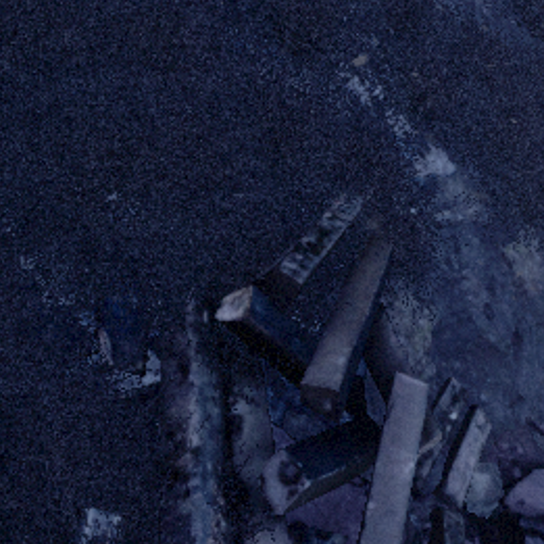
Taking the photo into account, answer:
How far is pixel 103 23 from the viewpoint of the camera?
3.67m

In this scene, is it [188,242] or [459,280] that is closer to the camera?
[188,242]

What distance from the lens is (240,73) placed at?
3.82 metres

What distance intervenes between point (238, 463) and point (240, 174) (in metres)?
1.42

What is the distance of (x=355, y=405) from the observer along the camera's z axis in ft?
11.6

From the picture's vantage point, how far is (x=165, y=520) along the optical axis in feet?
8.81

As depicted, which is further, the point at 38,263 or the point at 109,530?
the point at 38,263

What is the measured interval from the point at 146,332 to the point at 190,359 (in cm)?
29

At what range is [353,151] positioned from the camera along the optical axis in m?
4.33

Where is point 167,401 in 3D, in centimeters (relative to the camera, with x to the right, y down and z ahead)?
(-41, 54, 301)

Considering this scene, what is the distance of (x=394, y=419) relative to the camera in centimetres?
327

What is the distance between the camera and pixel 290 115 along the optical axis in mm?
3957

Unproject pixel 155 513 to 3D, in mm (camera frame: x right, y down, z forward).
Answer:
(-410, 905, 2720)

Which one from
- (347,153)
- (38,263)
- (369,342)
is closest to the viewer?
(38,263)

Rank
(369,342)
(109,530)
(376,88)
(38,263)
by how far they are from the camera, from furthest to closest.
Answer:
(376,88)
(369,342)
(38,263)
(109,530)

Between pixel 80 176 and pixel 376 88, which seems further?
pixel 376 88

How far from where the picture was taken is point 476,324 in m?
4.33

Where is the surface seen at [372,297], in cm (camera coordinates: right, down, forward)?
(55, 13, 355)

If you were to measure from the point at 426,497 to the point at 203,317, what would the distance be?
157 cm

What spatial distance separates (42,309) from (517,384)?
2.88m

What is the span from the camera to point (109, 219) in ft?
11.0

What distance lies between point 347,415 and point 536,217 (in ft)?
8.19

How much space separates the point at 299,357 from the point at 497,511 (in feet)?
5.33
